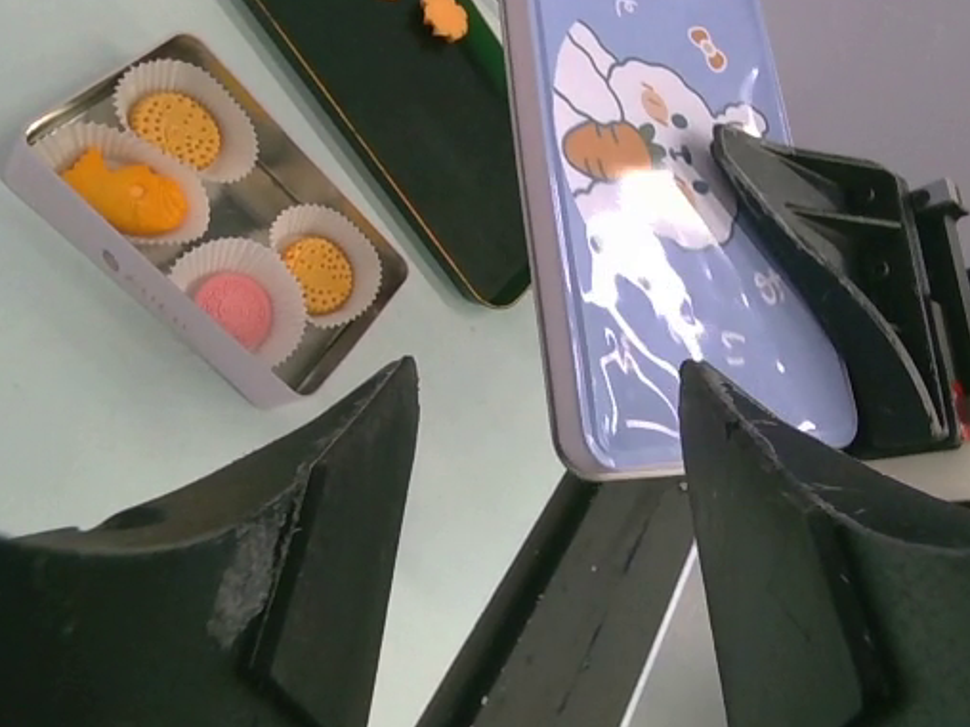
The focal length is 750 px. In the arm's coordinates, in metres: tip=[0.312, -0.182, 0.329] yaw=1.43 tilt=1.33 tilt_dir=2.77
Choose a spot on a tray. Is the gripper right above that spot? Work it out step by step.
Tray: pixel (285, 180)
Where the gripper would land: (121, 486)
Offset right in the image ~ 0.056 m
Offset up in the image ~ 0.187 m
Image right, in the arm's axes = (cos(yaw), sin(yaw)) = (cos(1.43), sin(1.43)) = (0.140, 0.990)
Image up, in the arm's axes = (-sin(yaw), cos(yaw)) = (-0.990, 0.140)
Move = offset right * image right + offset up * image up = 0.056 * (0.140, 0.990) + 0.187 * (-0.990, 0.140) = (-0.177, 0.082) m
Target = tip + move = (0.312, -0.182) + (-0.177, 0.082) = (0.135, -0.100) m
Distance to move = sqrt((-0.177)**2 + 0.082**2) = 0.195 m
Lined up (within 0.02 m)? 0.195 >= 0.02, so no
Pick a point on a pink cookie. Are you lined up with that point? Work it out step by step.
Pink cookie: pixel (230, 296)
Where the gripper would land: (121, 486)
Offset right in the image ~ 0.035 m
Offset up in the image ~ 0.107 m
Image right, in the arm's axes = (cos(yaw), sin(yaw)) = (cos(1.43), sin(1.43)) = (0.140, 0.990)
Image up, in the arm's axes = (-sin(yaw), cos(yaw)) = (-0.990, 0.140)
Move = offset right * image right + offset up * image up = 0.035 * (0.140, 0.990) + 0.107 * (-0.990, 0.140) = (-0.101, 0.050) m
Target = tip + move = (0.312, -0.182) + (-0.101, 0.050) = (0.211, -0.132) m
Distance to move = sqrt((-0.101)**2 + 0.050**2) = 0.113 m
Lined up (within 0.02 m)? 0.113 >= 0.02, so no
